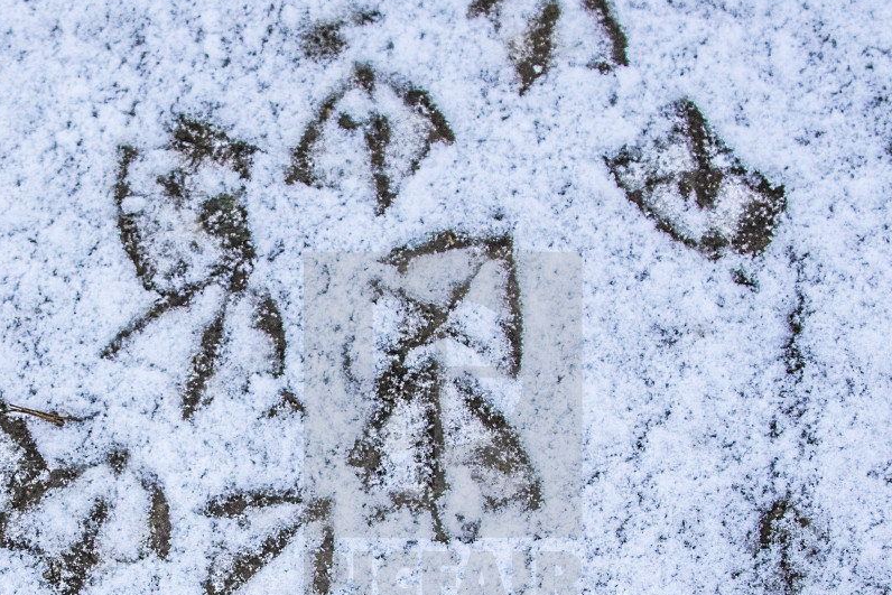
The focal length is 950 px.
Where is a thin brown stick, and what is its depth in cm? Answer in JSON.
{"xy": [45, 416], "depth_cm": 44.5}
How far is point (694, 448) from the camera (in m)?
0.447
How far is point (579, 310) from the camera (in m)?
0.448
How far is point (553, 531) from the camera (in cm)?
44.8
